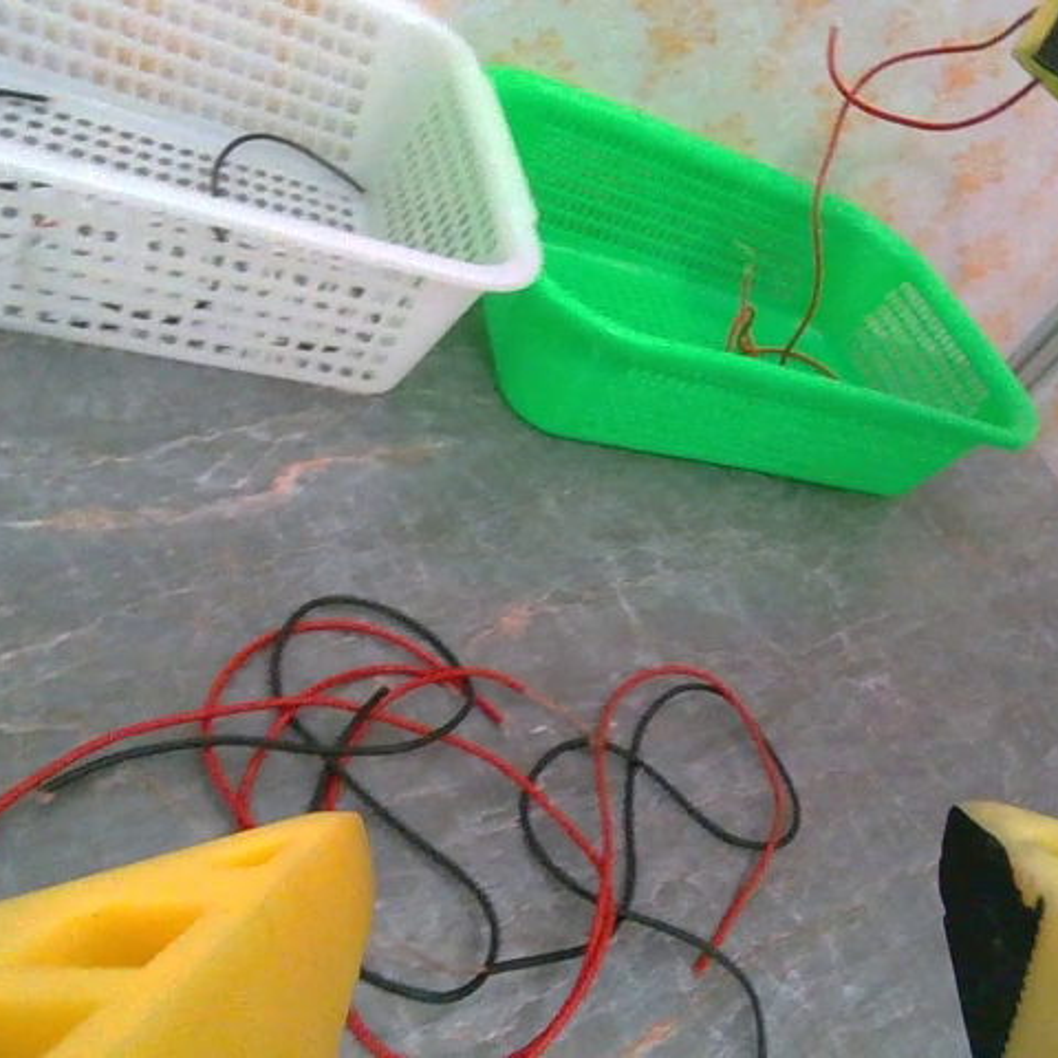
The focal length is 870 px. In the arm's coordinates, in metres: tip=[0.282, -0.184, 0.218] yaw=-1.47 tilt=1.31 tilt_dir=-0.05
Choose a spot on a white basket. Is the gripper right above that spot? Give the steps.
White basket: at (91, 232)
Going straight down, the gripper lands: below the image
Error right in the image ≈ -0.152 m
Error up in the image ≈ 0.239 m
Image right, in the arm's axes = (cos(yaw), sin(yaw)) = (cos(-1.47), sin(-1.47)) = (0.101, -0.995)
Image up, in the arm's axes = (-sin(yaw), cos(yaw)) = (0.995, 0.101)
Move = error right × image right + error up × image up = -0.152 × (0.101, -0.995) + 0.239 × (0.995, 0.101) = (0.222, 0.175) m
Target = tip + move = (0.282, -0.184) + (0.222, 0.175) = (0.504, -0.009) m
Length of the move = √(0.222² + 0.175²) = 0.283 m
Lined up (within 0.02 m)? 0.283 ≥ 0.02, so no
